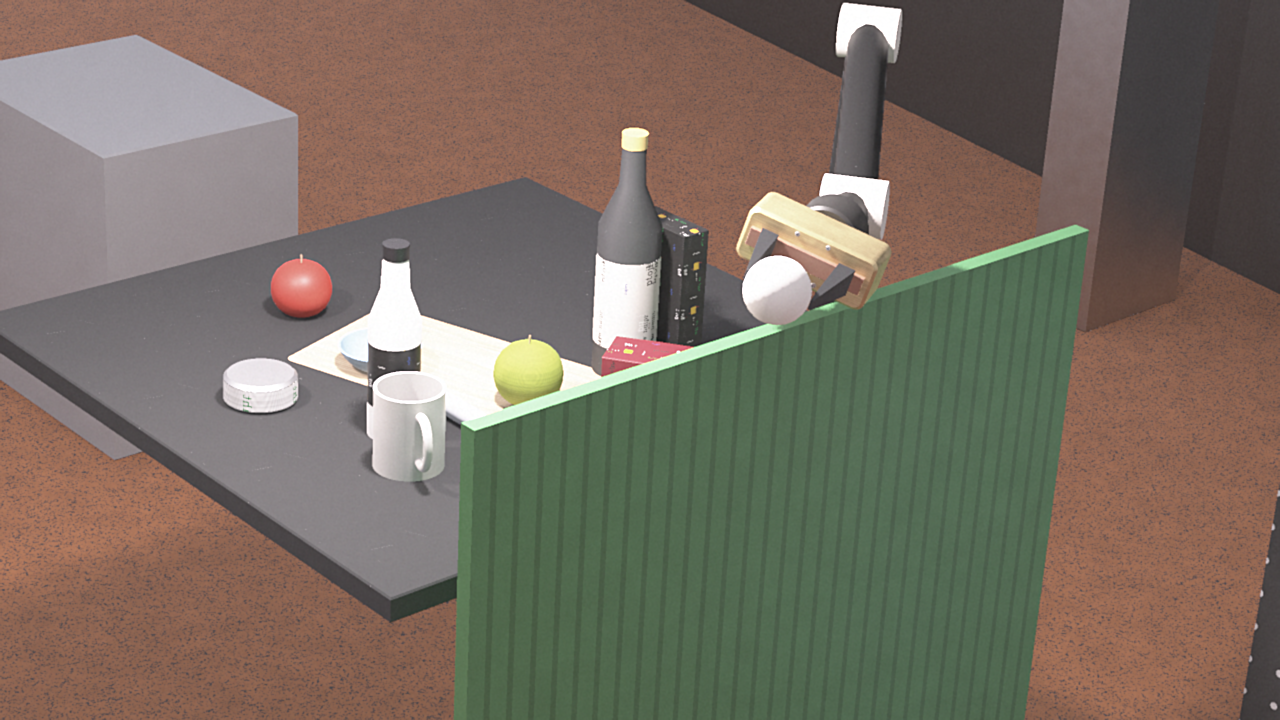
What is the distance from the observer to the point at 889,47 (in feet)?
10.11

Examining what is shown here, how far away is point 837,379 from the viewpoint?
109.92 inches

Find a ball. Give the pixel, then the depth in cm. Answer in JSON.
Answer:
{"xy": [777, 290], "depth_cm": 253.6}

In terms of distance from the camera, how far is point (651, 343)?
3.09 m

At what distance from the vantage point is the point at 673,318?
3.17 meters

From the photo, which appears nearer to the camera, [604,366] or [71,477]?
[604,366]

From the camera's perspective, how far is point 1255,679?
4020 mm

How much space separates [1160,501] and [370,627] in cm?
150.0

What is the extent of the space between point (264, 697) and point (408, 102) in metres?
2.78

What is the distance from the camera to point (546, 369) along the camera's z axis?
3038mm

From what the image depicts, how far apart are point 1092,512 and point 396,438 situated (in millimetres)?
2192

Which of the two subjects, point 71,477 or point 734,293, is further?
point 71,477

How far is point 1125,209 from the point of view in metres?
5.44

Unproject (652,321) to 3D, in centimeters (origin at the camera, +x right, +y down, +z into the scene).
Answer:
(1.5, -4.6, 314.1)

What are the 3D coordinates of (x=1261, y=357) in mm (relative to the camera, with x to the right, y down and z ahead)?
(1278, -5, 5436)

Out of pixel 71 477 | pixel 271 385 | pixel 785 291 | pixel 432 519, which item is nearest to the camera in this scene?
pixel 785 291

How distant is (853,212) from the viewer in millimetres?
2710

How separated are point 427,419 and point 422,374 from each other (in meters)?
0.09

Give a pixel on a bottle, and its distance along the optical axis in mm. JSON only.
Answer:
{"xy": [627, 255], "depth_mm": 3087}
